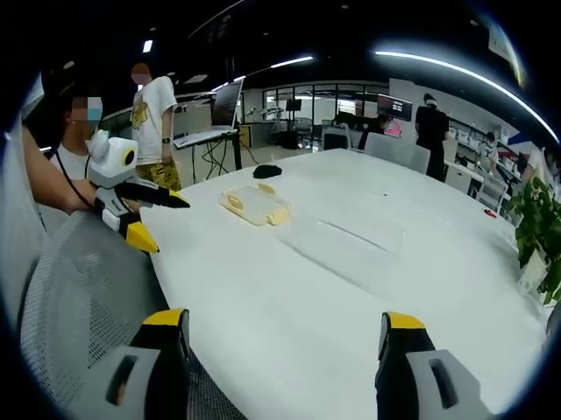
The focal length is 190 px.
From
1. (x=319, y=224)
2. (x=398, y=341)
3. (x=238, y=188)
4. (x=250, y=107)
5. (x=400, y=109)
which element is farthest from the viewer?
(x=250, y=107)

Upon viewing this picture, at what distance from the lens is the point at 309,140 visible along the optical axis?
186.17 inches

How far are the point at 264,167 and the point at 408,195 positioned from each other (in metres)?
0.51

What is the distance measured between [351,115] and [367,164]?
4.37 m

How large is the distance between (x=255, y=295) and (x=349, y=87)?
610.3 cm

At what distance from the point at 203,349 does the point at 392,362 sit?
0.19 m

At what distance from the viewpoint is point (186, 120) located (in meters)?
4.33

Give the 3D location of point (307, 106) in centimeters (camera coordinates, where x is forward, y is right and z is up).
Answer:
(477.0, 77.7, 363.9)

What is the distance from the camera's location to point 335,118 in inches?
165.50

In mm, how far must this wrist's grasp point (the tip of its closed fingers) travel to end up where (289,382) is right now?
104

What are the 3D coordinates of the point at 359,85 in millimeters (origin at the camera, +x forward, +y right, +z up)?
(3955, 2319, 4166)

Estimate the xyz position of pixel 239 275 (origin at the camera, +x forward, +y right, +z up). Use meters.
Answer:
(0.261, -0.062, -0.074)

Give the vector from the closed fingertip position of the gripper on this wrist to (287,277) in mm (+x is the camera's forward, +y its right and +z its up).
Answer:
(131, -3, -21)

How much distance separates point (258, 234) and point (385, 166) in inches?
32.23

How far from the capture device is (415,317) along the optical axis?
18.1 cm

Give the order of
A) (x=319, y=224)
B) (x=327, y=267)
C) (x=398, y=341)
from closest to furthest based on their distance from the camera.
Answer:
(x=398, y=341), (x=327, y=267), (x=319, y=224)

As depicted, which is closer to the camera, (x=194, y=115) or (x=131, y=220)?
(x=131, y=220)

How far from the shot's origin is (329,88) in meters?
4.37

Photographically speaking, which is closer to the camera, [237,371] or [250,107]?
[237,371]

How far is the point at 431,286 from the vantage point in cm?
21.8

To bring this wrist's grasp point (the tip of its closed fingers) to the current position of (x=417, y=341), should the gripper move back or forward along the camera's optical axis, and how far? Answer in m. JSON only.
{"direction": "back", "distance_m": 0.071}

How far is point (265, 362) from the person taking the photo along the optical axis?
0.15m

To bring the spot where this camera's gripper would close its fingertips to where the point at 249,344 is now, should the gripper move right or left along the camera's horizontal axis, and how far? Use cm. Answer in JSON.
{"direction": "left", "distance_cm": 4.8}

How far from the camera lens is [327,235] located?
13.37 inches

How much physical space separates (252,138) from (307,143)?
1.49 metres

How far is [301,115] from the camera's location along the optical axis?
495.7cm

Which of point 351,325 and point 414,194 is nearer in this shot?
point 351,325
